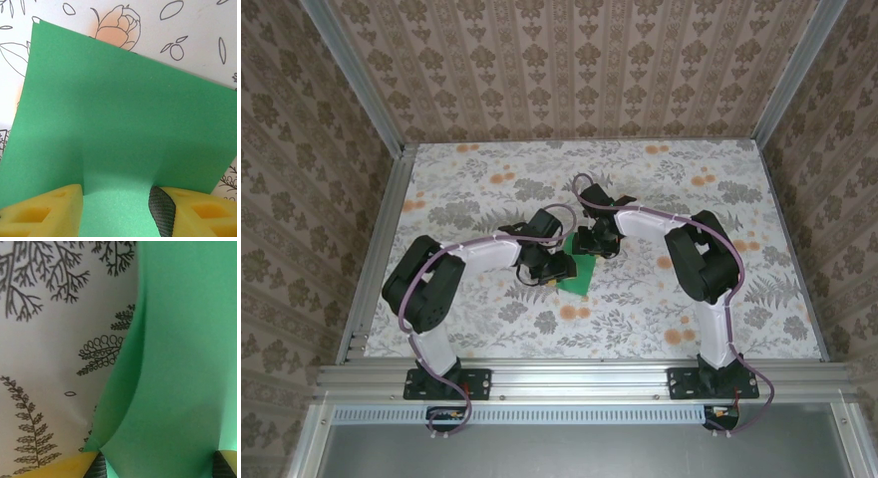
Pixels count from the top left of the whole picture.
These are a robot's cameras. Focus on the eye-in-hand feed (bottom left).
Input: What's the planar correction from the current tool axis to the sheet located at column 202, row 330? Reply in plain English.
Output: Move 1.4 cm to the right and 4.0 cm up to align with the sheet located at column 202, row 330.
Input: Advance the TCP 3 cm along its approach direction: would it remain short of the sheet located at column 202, row 330?
Output: Nope.
